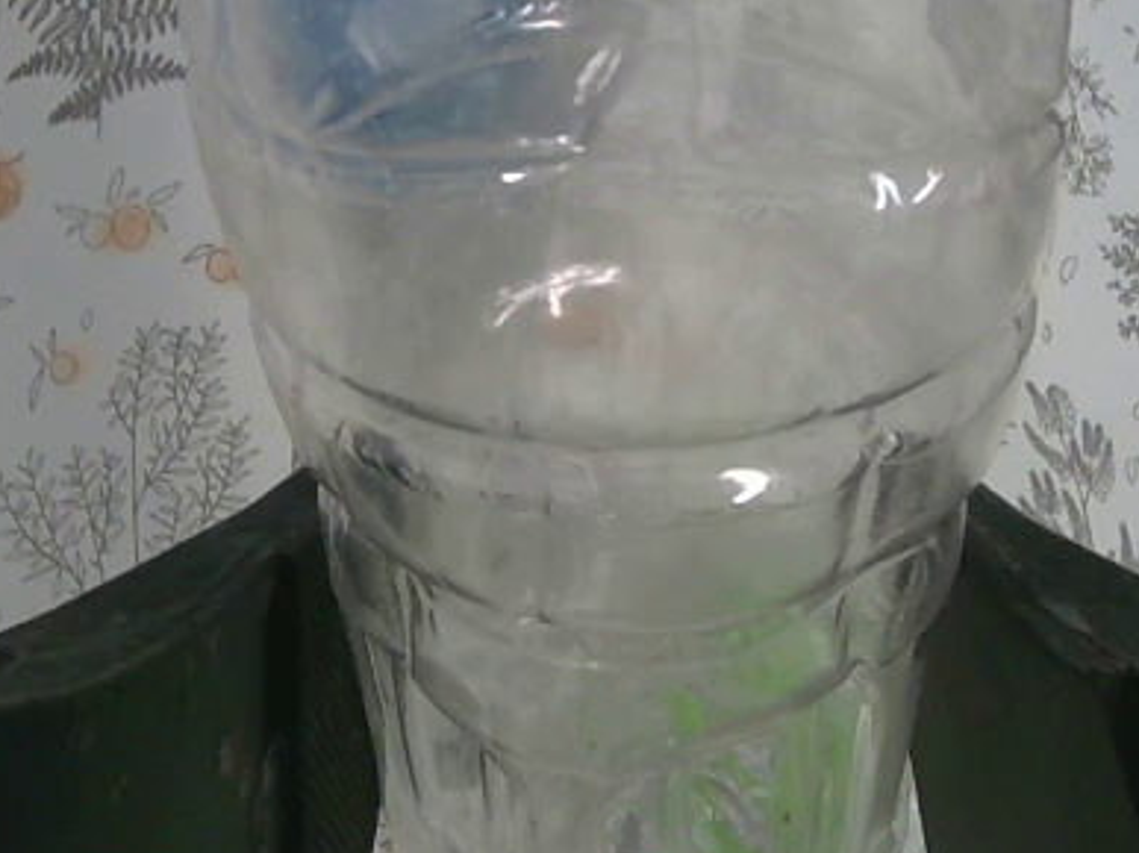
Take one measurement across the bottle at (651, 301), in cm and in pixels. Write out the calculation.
True size ≈ 20.6 cm
Edge pixels: (251, 301), (1031, 301)
Apparent size = 1031 - 251 = 780 px
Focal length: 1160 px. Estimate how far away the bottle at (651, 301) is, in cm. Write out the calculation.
Distance from the camera = focal length · true size / apparent size = 1160 · 20.6 / 780 = 30.6 cm
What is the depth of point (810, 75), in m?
0.294
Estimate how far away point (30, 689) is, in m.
0.068
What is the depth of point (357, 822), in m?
0.122
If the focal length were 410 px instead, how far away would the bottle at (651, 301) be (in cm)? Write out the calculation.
Distance from the camera = focal length · true size / apparent size = 410 · 20.6 / 780 = 10.8 cm
